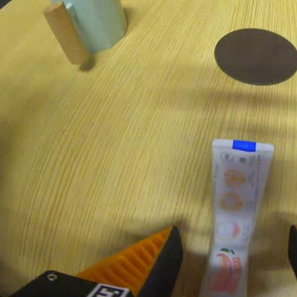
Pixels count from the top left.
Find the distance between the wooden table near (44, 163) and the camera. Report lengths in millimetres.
around 213 millimetres

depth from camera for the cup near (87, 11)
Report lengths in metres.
around 0.206 metres

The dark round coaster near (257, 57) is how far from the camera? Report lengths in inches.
around 8.3 inches

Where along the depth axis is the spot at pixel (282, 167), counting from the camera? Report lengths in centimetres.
around 16.1 centimetres

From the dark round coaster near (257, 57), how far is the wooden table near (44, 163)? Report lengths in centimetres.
around 23.5 centimetres

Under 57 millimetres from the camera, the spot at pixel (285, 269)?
nope

